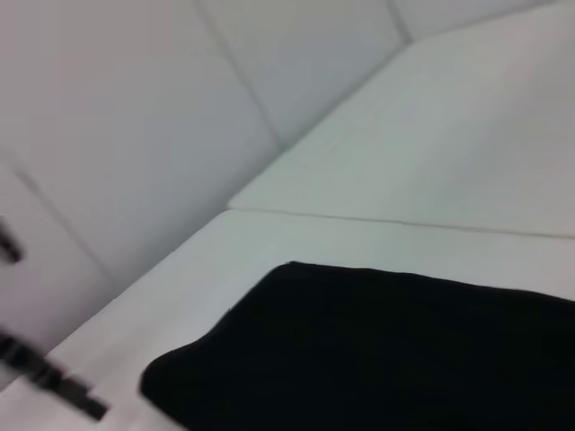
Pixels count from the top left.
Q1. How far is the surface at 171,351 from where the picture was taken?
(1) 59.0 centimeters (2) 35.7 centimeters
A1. (1)

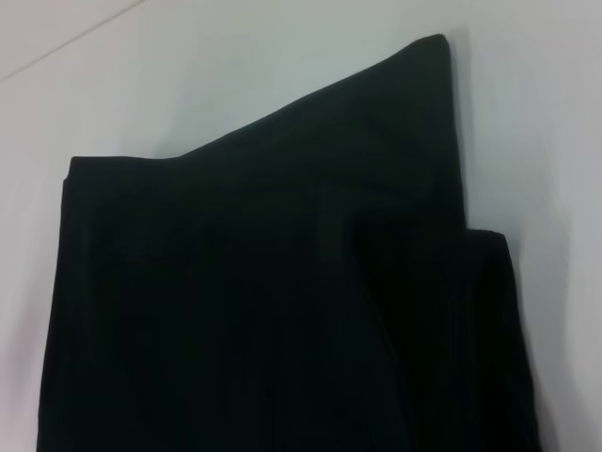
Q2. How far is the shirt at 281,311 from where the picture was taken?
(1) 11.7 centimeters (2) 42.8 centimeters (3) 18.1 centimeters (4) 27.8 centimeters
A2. (4)

